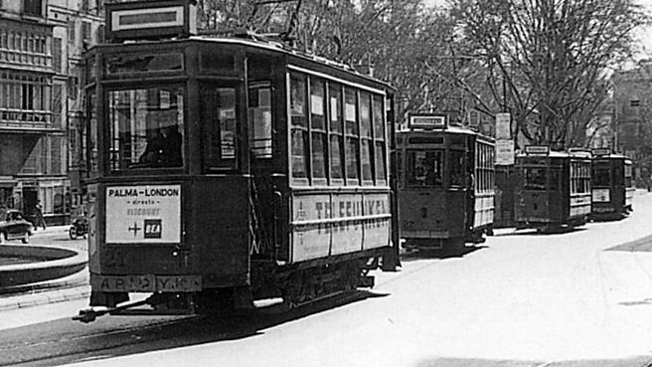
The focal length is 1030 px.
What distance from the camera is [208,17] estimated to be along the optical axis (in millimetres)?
36213

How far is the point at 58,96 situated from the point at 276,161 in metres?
46.6

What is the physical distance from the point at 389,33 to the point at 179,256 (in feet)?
110

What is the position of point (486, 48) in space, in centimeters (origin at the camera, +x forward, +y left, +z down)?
(4773, -744, -627)

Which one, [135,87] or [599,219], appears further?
[599,219]

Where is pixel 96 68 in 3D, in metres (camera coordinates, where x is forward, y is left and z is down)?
(11.46, 2.56, -1.29)

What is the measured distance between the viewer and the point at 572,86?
48.6 m

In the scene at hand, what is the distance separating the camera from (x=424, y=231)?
2447 cm

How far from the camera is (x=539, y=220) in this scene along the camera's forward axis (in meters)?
36.7

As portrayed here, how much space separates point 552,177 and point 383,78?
10.7 meters

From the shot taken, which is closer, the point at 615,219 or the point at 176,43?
the point at 176,43

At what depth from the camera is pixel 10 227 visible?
38.5 metres

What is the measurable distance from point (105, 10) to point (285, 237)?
11.0ft

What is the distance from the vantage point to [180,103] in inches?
442

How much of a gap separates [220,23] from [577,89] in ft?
66.6

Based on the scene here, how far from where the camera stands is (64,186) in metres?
56.2

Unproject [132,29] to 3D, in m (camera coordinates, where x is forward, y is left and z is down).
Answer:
(11.60, 2.19, -1.74)

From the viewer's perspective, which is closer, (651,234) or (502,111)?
(651,234)

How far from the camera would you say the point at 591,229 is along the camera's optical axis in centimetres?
4005

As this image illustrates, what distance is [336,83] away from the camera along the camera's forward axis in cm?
1371

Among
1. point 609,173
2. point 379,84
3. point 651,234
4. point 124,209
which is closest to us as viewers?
point 124,209

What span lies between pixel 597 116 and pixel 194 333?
152 ft

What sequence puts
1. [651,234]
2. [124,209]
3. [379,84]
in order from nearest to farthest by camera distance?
[124,209]
[379,84]
[651,234]
